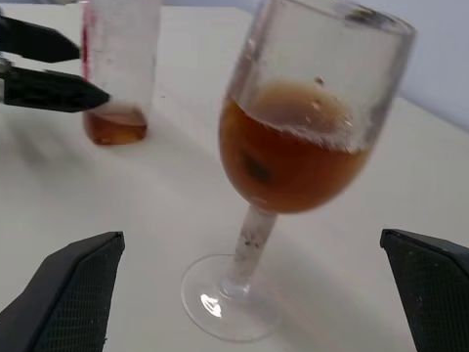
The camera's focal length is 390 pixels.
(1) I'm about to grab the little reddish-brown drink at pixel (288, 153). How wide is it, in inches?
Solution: 2.3 inches
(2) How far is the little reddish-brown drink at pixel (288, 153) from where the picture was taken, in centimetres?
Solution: 15.6 centimetres
